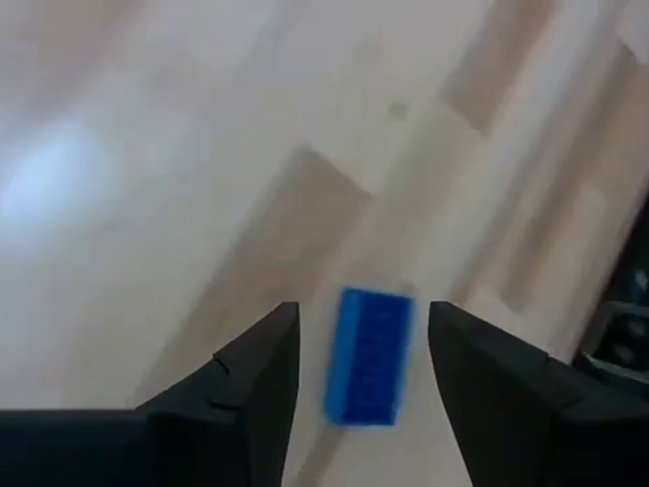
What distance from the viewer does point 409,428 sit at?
25.0cm

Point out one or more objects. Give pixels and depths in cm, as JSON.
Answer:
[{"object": "blue block", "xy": [369, 355], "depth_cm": 21.3}]

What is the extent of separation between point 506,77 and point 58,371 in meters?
0.291

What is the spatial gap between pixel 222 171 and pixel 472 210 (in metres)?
0.151

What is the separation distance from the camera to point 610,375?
0.291 m

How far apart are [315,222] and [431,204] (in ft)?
0.242

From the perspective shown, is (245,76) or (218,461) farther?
(245,76)

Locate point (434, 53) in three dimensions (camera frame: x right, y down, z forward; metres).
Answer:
(0.064, -0.110, 0.253)

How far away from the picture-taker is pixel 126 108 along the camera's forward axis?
0.619 ft

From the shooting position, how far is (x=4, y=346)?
172mm

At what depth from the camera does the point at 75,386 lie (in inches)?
7.16

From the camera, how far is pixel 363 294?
21.3cm

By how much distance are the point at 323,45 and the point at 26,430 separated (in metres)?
0.225

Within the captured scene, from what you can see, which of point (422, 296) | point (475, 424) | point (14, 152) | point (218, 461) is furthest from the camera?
point (422, 296)

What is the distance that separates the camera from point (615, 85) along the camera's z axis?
12.53 inches

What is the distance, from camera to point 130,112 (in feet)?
0.621

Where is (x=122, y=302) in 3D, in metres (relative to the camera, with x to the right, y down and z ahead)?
(-0.088, 0.026, 0.189)

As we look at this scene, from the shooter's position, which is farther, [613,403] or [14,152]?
[14,152]
